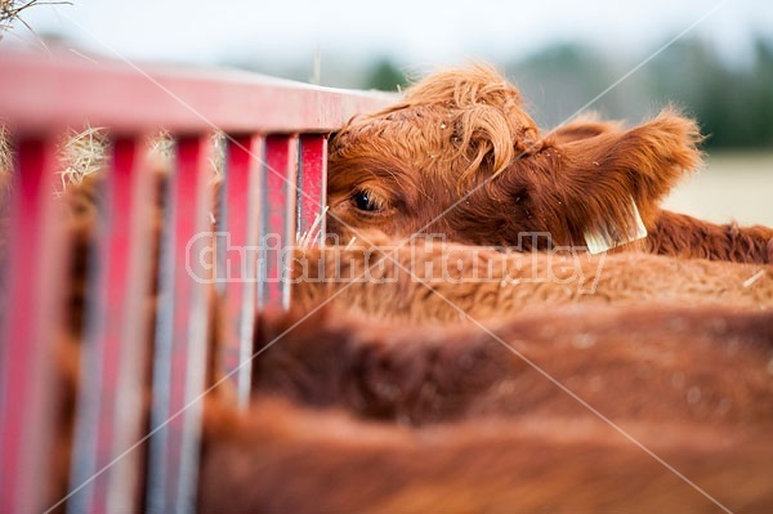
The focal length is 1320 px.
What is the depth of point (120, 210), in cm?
68.2
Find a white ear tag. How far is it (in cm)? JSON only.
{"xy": [615, 235], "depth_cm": 118.1}
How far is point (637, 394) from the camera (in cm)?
71.6
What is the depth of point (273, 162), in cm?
88.5
